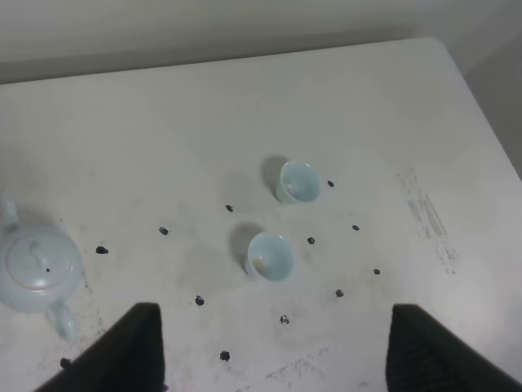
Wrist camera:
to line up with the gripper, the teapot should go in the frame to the right.
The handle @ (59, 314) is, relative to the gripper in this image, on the left.
